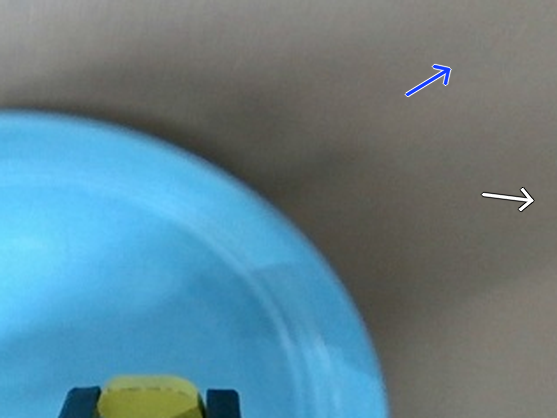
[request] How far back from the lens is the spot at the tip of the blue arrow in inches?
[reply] 7.6 inches
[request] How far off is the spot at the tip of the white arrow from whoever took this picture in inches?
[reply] 8.2 inches
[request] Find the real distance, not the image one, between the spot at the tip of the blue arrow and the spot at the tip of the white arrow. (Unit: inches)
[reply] 1.8 inches
